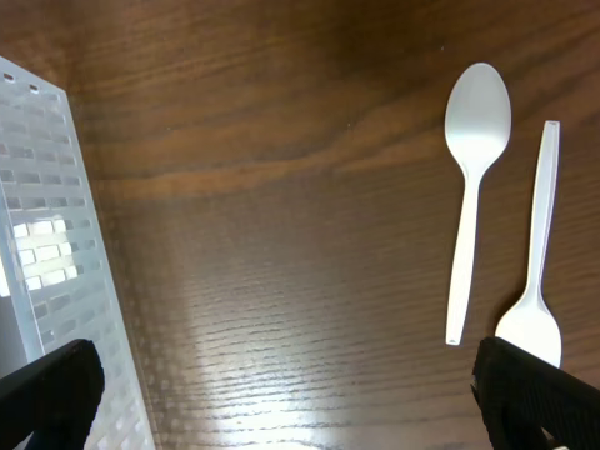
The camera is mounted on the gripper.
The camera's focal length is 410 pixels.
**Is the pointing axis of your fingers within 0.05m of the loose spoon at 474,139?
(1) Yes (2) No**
(2) No

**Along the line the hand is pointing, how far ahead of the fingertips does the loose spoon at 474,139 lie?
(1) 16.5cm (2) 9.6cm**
(1) 16.5cm

